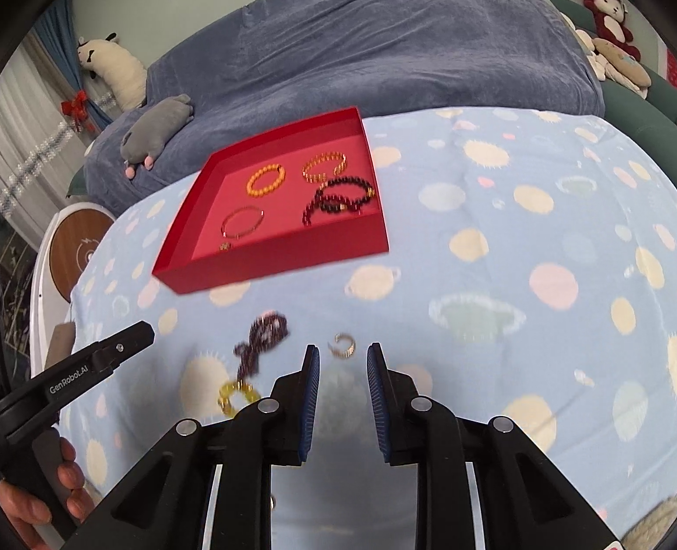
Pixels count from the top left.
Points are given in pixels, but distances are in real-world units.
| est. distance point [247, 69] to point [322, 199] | 116.8 centimeters |
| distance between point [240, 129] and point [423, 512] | 98.7 centimeters |
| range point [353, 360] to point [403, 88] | 81.7 centimeters |
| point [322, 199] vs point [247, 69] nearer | Point [322, 199] |
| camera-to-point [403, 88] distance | 67.1 centimeters |
